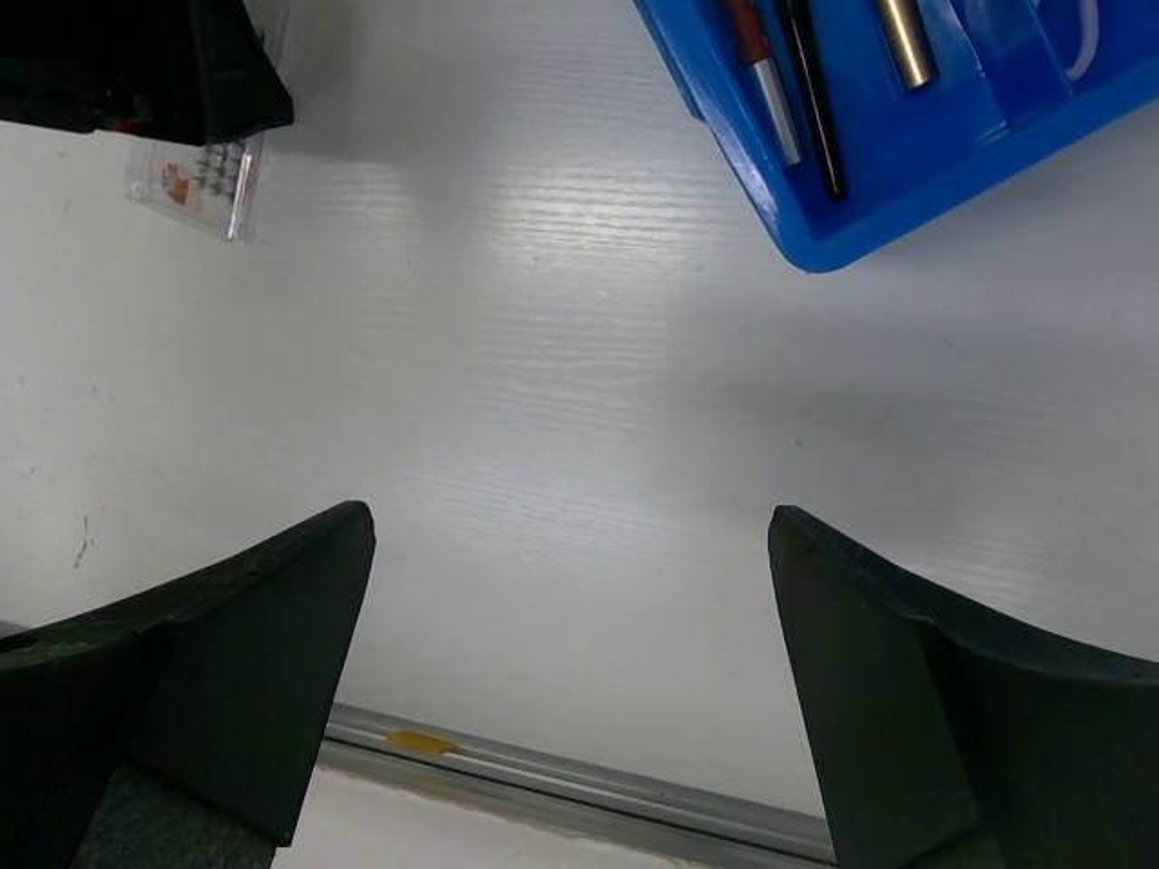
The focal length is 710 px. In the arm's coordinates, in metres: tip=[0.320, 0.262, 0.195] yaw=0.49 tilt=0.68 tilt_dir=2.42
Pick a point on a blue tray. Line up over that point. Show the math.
Blue tray: pixel (1004, 104)
Where the gripper would land: (693, 379)
Error right in the image ≈ 0.109 m
Error up in the image ≈ 0.107 m
Image right, in the arm's axes = (cos(yaw), sin(yaw)) = (cos(0.49), sin(0.49)) = (0.882, 0.471)
Image up, in the arm's axes = (-sin(yaw), cos(yaw)) = (-0.471, 0.882)
Move = error right * image right + error up * image up = 0.109 * (0.882, 0.471) + 0.107 * (-0.471, 0.882) = (0.046, 0.146) m
Target = tip + move = (0.320, 0.262) + (0.046, 0.146) = (0.366, 0.408) m
Length of the move = sqrt(0.046^2 + 0.146^2) = 0.153 m
Lined up already (within 0.02 m)? 0.153 >= 0.02, so no
